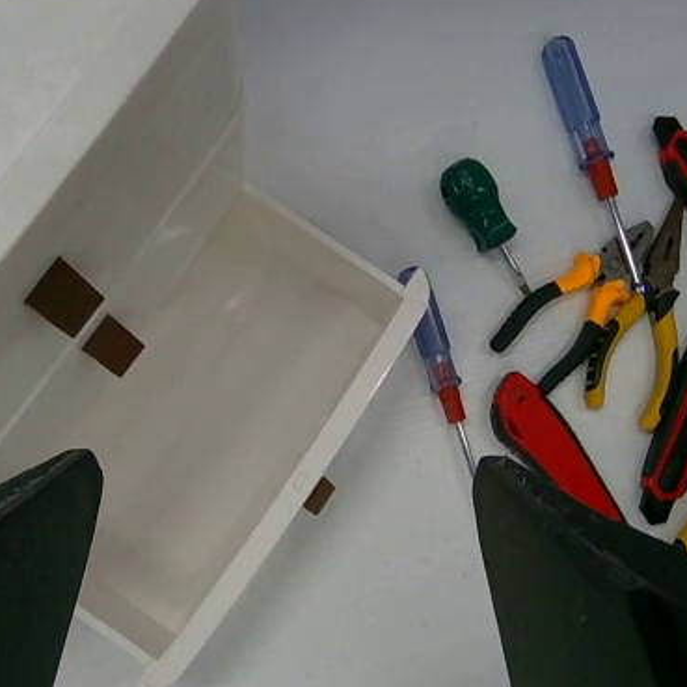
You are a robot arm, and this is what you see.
Operator: left/right distance from the fingertips to the drawer at (x=276, y=337)
Reply in plain English.
Robot: 1.9cm to the left, more or less.
Operator: Along the approach axis only, how far from the fingertips to the drawer at (x=276, y=337)? Reply in plain English.
Robot: Something like 23.8cm.
